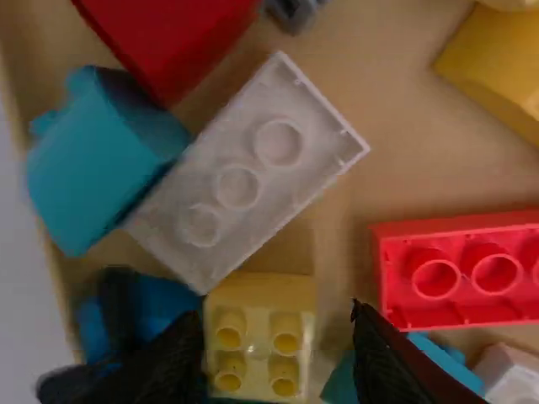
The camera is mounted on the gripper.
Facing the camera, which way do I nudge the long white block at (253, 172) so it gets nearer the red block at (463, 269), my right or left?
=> left
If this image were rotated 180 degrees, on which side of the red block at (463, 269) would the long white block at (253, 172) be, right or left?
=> right
